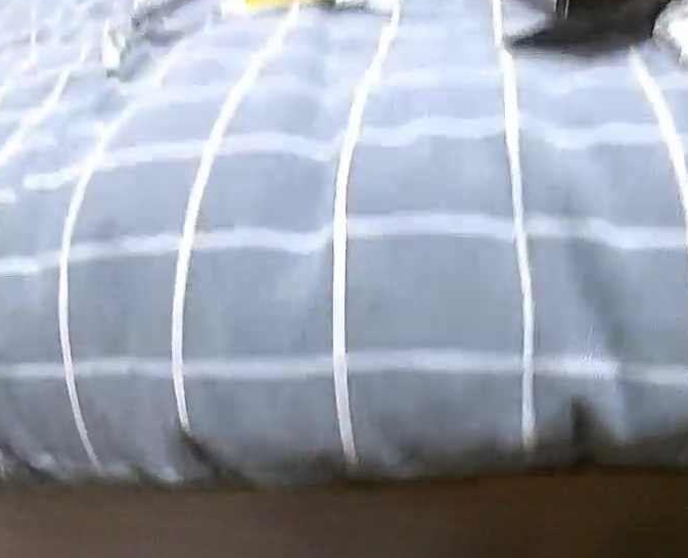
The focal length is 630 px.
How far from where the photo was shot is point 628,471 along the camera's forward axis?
0.183m

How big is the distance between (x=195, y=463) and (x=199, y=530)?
0.105m

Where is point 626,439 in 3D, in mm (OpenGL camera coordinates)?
(73, -41, -147)

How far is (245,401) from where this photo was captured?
0.555 feet

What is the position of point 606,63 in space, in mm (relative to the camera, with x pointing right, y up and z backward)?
(88, 82, -206)

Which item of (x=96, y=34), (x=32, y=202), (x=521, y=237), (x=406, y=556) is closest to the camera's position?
(x=521, y=237)

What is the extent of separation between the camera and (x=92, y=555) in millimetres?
320

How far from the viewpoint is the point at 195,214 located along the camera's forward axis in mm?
189

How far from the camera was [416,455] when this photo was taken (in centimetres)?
16.3

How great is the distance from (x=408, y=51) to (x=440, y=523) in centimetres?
19.0

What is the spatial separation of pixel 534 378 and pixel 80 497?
0.212 metres

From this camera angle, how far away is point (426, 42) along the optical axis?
0.258 metres

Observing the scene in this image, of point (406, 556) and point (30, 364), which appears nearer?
point (30, 364)

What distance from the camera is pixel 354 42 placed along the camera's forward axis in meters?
0.267

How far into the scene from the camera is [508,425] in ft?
0.507

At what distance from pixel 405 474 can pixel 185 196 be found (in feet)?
0.355

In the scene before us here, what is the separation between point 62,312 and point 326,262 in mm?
91

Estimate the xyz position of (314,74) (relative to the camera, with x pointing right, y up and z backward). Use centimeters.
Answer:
(-1.5, 7.9, -23.6)

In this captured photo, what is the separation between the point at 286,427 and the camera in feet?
0.545

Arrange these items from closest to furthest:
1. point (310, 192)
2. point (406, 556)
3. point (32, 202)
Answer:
1. point (310, 192)
2. point (32, 202)
3. point (406, 556)

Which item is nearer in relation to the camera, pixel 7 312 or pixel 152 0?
pixel 7 312

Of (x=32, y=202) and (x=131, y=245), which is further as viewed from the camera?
(x=32, y=202)

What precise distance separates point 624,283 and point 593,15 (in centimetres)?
15.3
